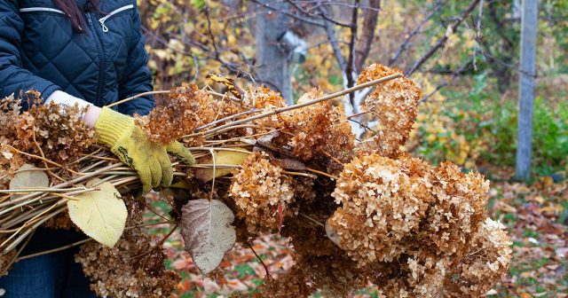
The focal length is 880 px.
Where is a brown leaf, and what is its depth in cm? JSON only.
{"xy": [207, 231], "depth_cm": 160.4}
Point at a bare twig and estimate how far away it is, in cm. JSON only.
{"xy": [308, 102], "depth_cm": 160.0}
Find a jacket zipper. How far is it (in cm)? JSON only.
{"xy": [99, 60], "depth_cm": 177.9}
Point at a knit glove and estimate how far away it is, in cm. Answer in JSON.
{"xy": [139, 149], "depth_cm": 157.2}
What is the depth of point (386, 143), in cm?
165.5
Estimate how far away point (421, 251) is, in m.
1.554
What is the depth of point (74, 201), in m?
1.527
